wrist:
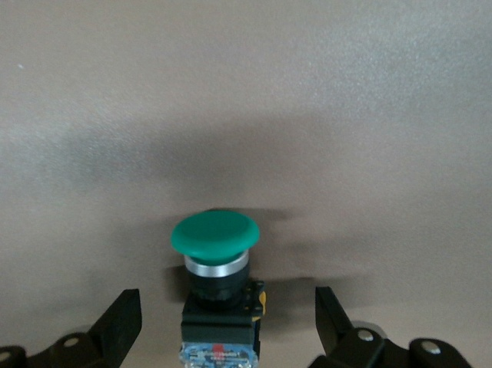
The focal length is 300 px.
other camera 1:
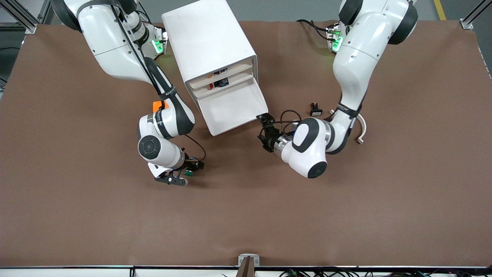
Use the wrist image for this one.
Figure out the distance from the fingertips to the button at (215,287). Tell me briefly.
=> Around 0.039 metres to the button at (215,287).
